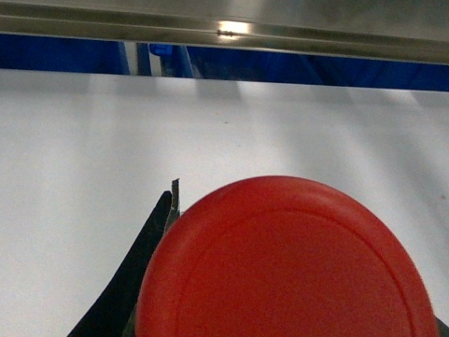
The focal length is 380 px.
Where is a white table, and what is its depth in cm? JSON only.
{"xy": [5, 188], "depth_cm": 33.5}
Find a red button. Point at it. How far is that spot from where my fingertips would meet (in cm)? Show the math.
Where the fingertips would meet: at (230, 208), depth ~ 10.0 cm
Red button: at (288, 263), depth ~ 6.5 cm
Ahead = object depth - fingertip depth = 6.5 - 10.0 = -3.5 cm
Right of the fingertips ~ 0.7 cm
Down from the fingertips ~ 0.2 cm
Straight-line distance = sqrt(ahead**2 + right**2 + down**2) = sqrt((-3.5)**2 + 0.7**2 + 0.2**2) = 3.6 cm
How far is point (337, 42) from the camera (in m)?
0.421
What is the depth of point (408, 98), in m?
0.543
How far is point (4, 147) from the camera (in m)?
0.361
